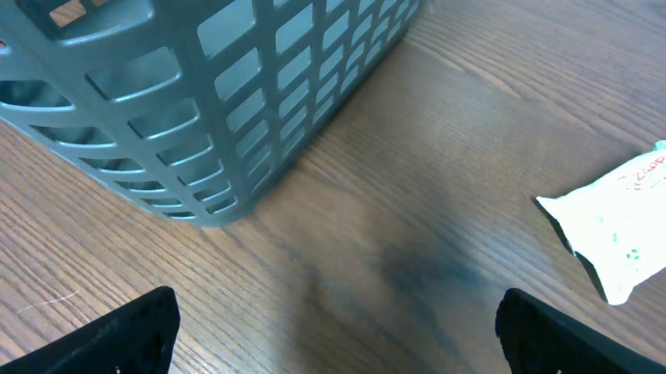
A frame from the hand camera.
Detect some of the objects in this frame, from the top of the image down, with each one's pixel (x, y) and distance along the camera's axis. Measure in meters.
1. gray plastic basket: [295, 111], 0.198 m
2. white packet: [617, 221], 0.244 m

